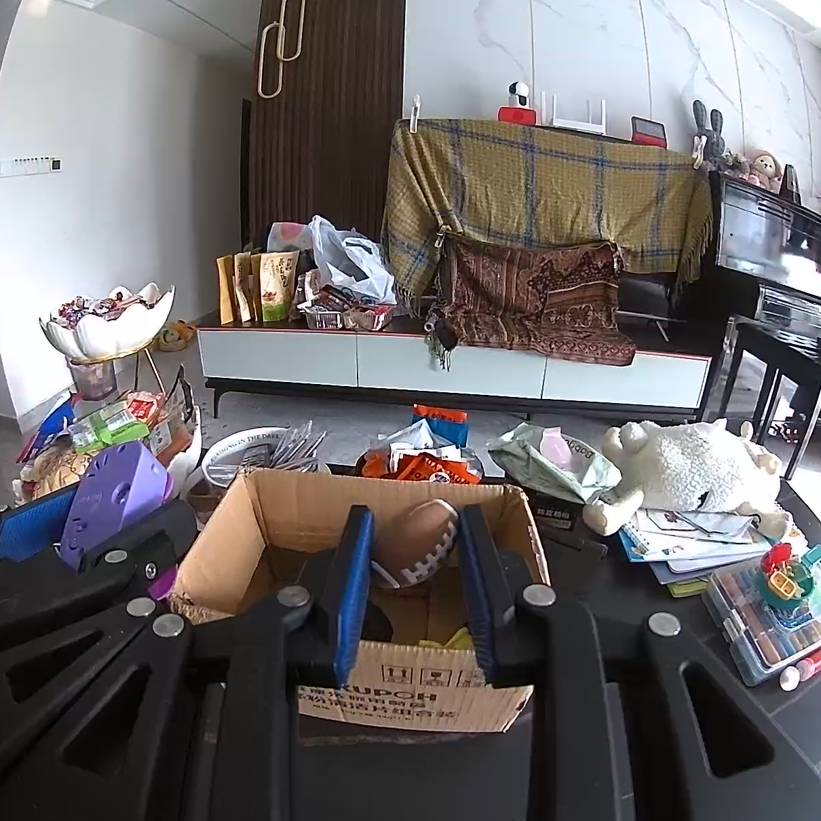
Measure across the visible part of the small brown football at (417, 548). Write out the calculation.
True size ≈ 1.9 cm
Edges: (393, 519), (436, 571)
Apparent size = sqrt((436 - 393)^2 + (571 - 519)^2) = 67 px
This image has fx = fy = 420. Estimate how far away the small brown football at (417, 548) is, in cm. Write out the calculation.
Distance = focal length * true size / apparent size = 420 * 1.9 / 67 = 11.9 cm
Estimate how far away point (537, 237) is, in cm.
140.4
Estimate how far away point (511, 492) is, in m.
0.317
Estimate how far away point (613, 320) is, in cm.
147.9
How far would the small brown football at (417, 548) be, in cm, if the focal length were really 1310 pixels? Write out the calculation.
Distance = focal length * true size / apparent size = 1310 * 1.9 / 67 = 37.1 cm
